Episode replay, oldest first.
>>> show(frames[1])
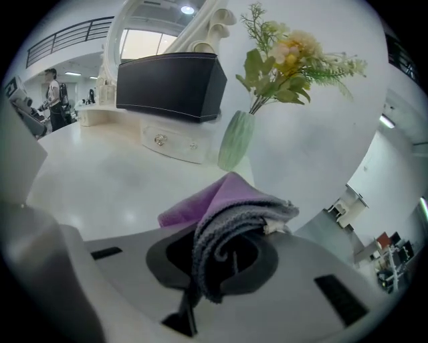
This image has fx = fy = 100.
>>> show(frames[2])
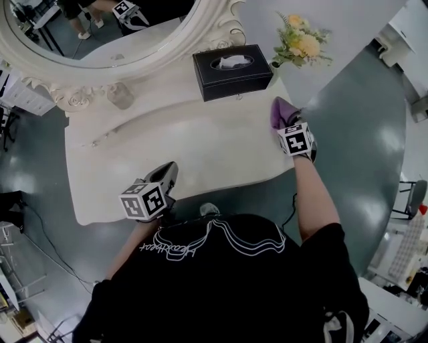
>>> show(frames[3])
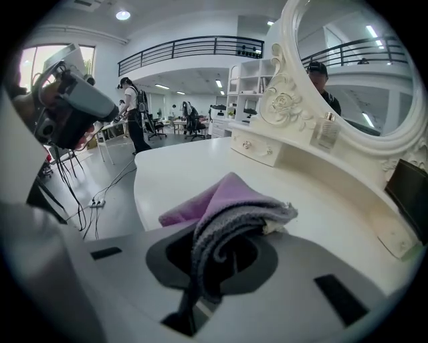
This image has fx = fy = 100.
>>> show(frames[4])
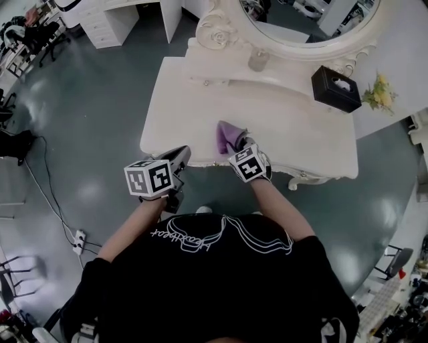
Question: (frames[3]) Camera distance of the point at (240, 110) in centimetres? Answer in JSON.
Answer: {"answer_cm": 184.2}

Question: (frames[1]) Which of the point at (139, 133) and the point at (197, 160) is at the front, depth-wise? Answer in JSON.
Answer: {"answer": "point at (197, 160)"}

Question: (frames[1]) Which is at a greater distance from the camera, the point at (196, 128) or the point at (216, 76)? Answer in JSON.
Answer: {"answer": "point at (196, 128)"}

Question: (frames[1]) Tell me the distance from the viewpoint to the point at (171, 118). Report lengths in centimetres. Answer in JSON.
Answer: {"answer_cm": 15.4}

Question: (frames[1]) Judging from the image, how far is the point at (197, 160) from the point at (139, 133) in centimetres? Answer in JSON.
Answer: {"answer_cm": 24.8}

